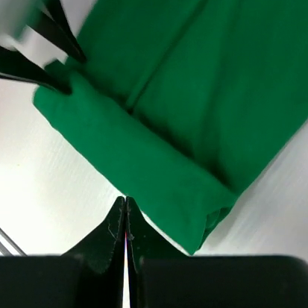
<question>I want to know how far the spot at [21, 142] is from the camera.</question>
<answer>0.313 metres.</answer>
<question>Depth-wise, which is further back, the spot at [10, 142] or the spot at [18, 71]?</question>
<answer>The spot at [10, 142].</answer>
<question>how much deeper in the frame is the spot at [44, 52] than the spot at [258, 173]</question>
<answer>0.081 metres.</answer>
